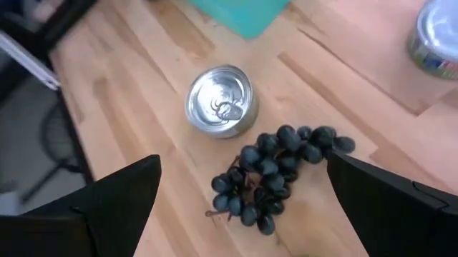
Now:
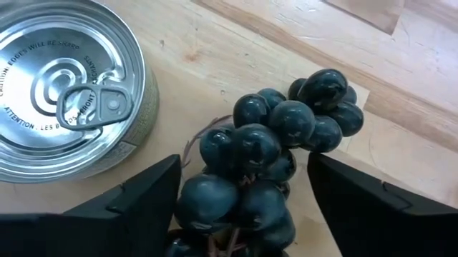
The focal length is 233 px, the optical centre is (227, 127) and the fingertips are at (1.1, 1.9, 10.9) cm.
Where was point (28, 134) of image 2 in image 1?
[205, 115]
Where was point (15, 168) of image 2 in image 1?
[199, 125]
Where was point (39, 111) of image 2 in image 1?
[211, 107]
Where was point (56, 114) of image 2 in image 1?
[216, 110]
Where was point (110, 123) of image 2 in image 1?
[232, 119]
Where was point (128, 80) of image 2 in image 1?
[244, 104]
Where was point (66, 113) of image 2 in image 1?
[219, 111]
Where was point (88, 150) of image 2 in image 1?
[221, 127]
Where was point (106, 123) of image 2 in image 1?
[230, 119]
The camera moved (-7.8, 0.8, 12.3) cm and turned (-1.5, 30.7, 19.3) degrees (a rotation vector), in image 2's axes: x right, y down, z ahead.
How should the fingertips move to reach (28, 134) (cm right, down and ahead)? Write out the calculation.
Same point in image 1: (205, 115)
Lens distortion: small, but the shift is too small to rely on once the turn is undone
Depth by eye: about 9.8 cm
Right of the camera = (x - centre x) * depth / focal length = (28 - 227) * 9.8 / 233 = -8.4 cm
Down from the camera = (y - centre y) * depth / focal length = (134 - 127) * 9.8 / 233 = 0.3 cm
From the fingertips = (right, down, depth) - fingertips = (-8.4, 0.3, 9.8) - (1.1, 1.9, 10.9) = (-9.5, -1.6, -1.1) cm
Between the fingers? no
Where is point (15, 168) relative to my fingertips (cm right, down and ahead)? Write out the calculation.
Same point in image 1: (199, 125)
Lens distortion: small
Corrected for the turn = (199, 125) rotated by (1.5, -30.7, -19.3) degrees = (51, 154)
Disparity in x = 51 - 15 = 36 px
Pixels from centre = 51 - 227 = -176 px
Depth = (focal length * move right - pixels from centre * move ahead) / disparity = (233 * (-7.8) - (-176) * 12.3) / 36 = (-1817.4 - (-2164.8)) / 36 = 347.4 / 36 = 9.6 cm
Right of the camera = (x - centre x) * depth / focal length = (15 - 227) * 9.6 / 233 = -8.7 cm
Down from the camera = (y - centre y) * depth / focal length = (168 - 127) * 9.6 / 233 = 1.7 cm
From the fingertips = (right, down, depth) - fingertips = (-8.7, 1.7, 9.6) - (1.1, 1.9, 10.9) = (-9.8, -0.2, -1.3) cm
Between the fingers? no
